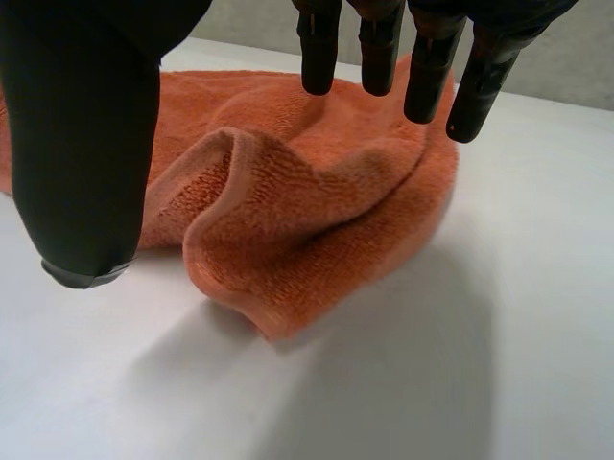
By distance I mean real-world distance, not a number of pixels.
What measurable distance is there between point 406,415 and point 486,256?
0.110 m

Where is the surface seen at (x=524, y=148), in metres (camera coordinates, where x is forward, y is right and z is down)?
(0.352, 0.207, -0.074)

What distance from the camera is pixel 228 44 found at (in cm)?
78.8

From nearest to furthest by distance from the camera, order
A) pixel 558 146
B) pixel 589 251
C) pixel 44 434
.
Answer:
pixel 44 434 → pixel 589 251 → pixel 558 146

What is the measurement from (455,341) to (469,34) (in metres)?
0.592

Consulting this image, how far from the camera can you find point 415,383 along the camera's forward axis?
0.130 metres

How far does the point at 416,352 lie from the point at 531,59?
0.597m

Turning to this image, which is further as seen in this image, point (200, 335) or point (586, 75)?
point (586, 75)

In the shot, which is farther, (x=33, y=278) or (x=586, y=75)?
(x=586, y=75)

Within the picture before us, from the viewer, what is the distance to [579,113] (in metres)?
0.509

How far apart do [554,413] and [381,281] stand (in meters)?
0.078

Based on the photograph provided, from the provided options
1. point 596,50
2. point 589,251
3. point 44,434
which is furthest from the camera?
point 596,50

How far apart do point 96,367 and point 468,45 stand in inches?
26.00

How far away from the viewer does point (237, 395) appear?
4.80 inches

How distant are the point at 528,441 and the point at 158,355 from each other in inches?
4.86

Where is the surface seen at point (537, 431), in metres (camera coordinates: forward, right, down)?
(0.119, 0.075, 0.066)

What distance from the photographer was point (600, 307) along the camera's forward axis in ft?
0.567

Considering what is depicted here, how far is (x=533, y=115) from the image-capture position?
1.540 ft

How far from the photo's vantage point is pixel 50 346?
132mm

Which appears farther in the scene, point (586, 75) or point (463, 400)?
point (586, 75)

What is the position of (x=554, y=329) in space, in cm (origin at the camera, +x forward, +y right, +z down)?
(15.8, 10.6, 4.3)

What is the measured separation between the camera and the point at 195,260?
13.8 cm

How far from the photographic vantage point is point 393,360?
0.137 m
